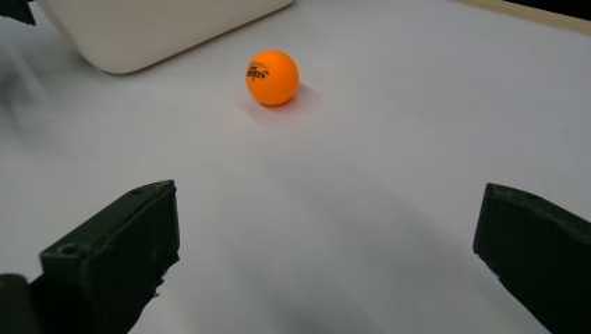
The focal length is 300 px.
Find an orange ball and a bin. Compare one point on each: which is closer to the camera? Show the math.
Orange ball: at (271, 77), depth ≈ 21.2 cm
Bin: at (159, 28), depth ≈ 26.5 cm
Compare the depths: 21.2 < 26.5
Answer: orange ball
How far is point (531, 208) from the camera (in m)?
0.072
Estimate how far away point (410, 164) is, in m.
0.189
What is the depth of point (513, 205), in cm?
7.7
